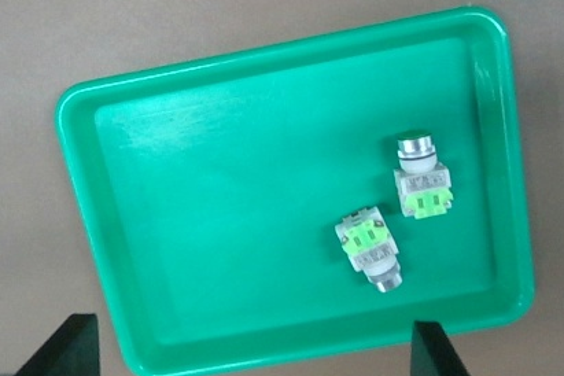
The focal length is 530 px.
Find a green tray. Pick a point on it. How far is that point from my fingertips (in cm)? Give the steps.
Where the fingertips would meet: at (256, 351), depth ≈ 16.4 cm
Green tray: at (217, 170), depth ≈ 42.4 cm
Ahead = object depth - fingertip depth = 42.4 - 16.4 = 26.0 cm
Right of the fingertips ≈ -4.7 cm
Down from the fingertips ≈ -4.6 cm
Distance = sqrt(ahead^2 + right^2 + down^2) = sqrt(26.0^2 + (-4.7)^2 + (-4.6)^2) = 26.8 cm
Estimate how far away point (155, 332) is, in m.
0.454
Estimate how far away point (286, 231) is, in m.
0.435
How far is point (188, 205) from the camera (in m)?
0.431
